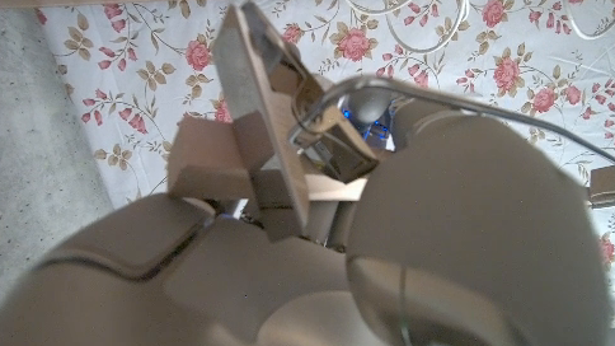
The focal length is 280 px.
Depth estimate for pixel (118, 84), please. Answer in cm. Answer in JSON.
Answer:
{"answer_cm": 55.8}
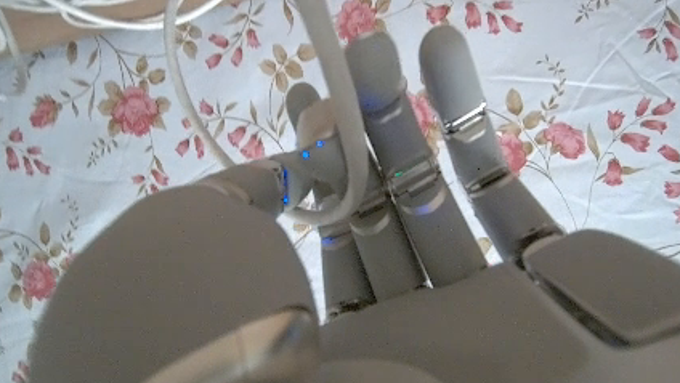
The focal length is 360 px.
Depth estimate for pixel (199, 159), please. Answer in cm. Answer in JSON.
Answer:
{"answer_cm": 44.1}
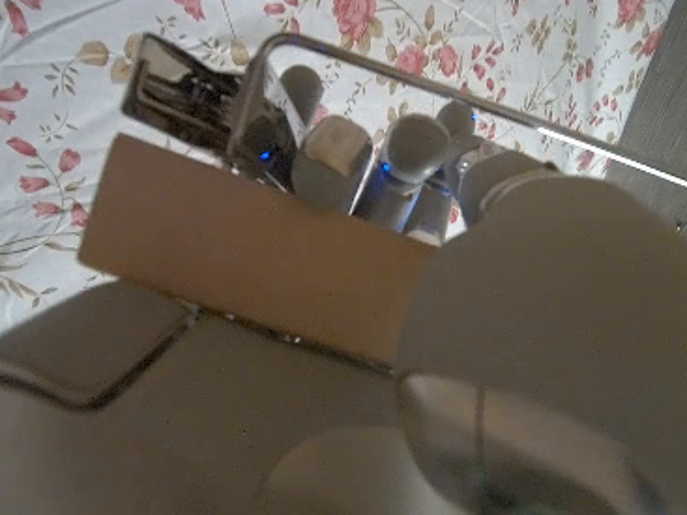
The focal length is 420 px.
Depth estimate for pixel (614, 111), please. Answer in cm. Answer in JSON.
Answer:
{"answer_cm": 86.4}
